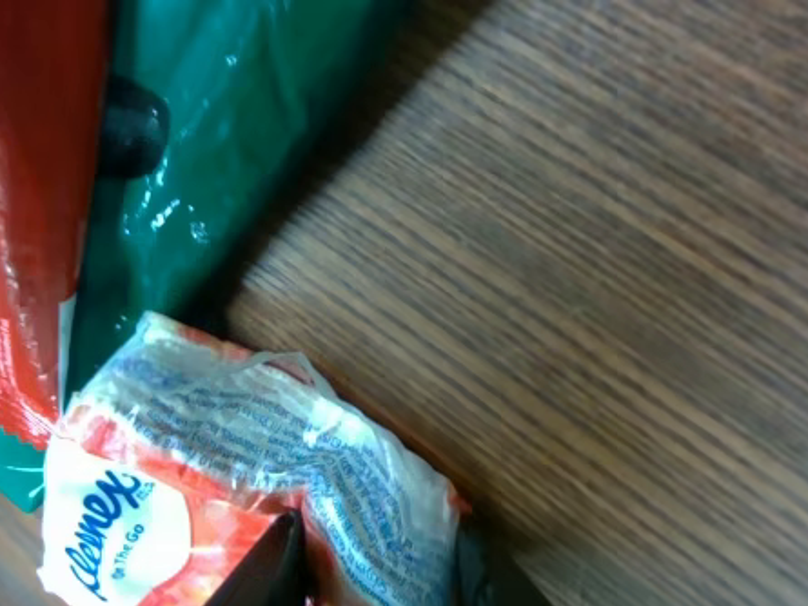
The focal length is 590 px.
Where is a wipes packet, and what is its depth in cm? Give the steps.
Pixel: (213, 438)
Opposite edges: (48, 471), (454, 494)
Size in the image = sqrt((454 - 48)**2 + (494 - 471)**2) = 407 px
Real size ~ 6.1 cm
Distance from the camera = focal length * real size / size in the image = 590 * 6.1 / 407 = 8.8 cm
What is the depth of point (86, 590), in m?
0.093
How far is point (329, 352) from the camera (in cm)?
9.6
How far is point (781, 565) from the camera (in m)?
0.076
